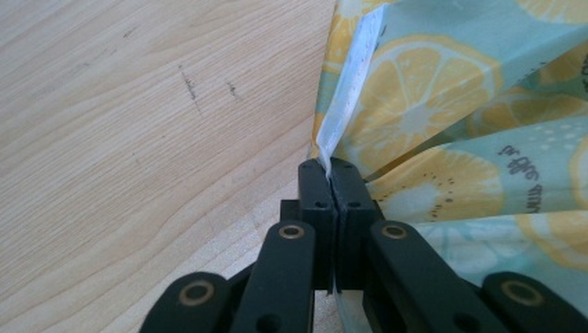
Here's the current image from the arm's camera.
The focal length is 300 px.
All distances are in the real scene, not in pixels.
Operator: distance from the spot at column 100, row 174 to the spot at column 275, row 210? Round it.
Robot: About 0.10 meters
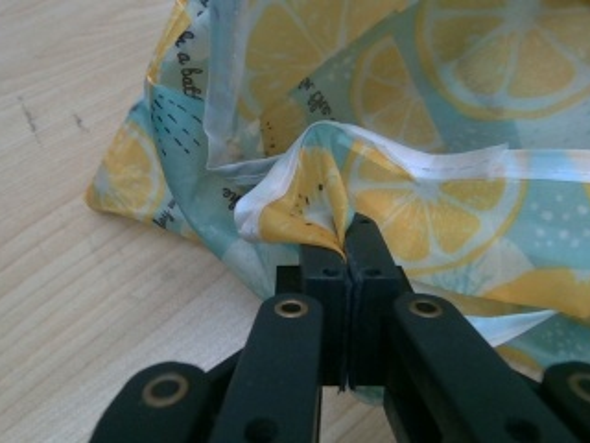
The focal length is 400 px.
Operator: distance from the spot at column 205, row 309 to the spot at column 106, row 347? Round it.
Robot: About 0.04 meters
